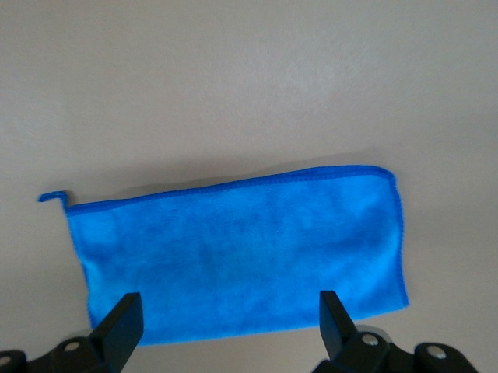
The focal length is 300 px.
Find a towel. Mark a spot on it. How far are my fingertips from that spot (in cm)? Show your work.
Where the fingertips would meet: at (231, 297), depth ≈ 16.4 cm
Towel: at (241, 256), depth ≈ 25.0 cm
Ahead = object depth − fingertip depth = 25.0 − 16.4 = 8.6 cm
Right of the fingertips ≈ 0.3 cm
Down from the fingertips ≈ -0.2 cm
Distance = √(ahead² + right² + down²) = √(8.6² + 0.3² + (-0.2)²) = 8.6 cm
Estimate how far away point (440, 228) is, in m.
0.249
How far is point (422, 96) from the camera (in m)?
0.231
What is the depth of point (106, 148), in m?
0.243
